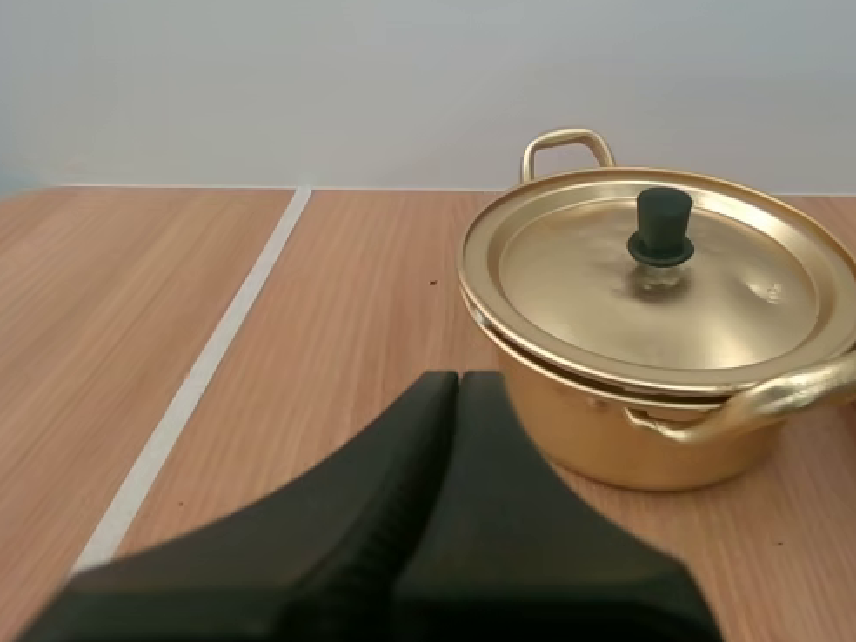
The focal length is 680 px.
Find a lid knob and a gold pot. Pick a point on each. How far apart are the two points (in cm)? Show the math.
Lid knob: pixel (660, 244), depth: about 27.8 cm
Gold pot: pixel (668, 310), depth: about 25.7 cm
Offset in the image plane: about 2.5 cm
Depth offset = 27.8 - 25.7 = 2.1 cm
Straight-line distance = sqrt(offset in the image plane^2 + depth offset^2) = sqrt(2.5^2 + 2.1^2) = 3.3 cm
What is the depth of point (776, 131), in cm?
47.7
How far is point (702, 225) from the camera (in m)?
0.318
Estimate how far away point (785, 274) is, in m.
0.288
